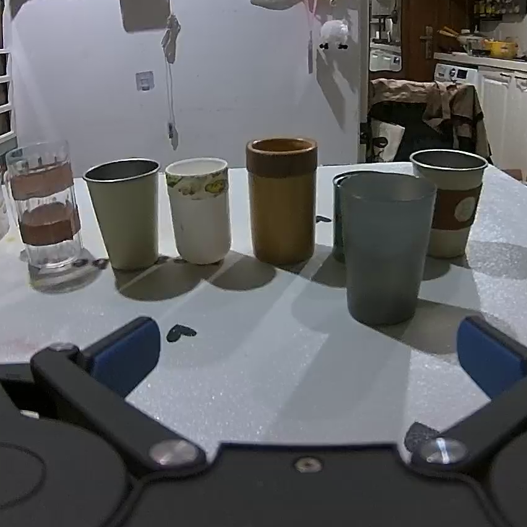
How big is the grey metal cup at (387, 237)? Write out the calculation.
Actual size ≈ 12.4 cm
Endpoints: (387, 173), (387, 324)
Apparent size = 324 − 173 = 151 px
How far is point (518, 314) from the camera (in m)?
0.371
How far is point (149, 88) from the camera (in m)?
1.296
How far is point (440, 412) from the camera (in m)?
0.270
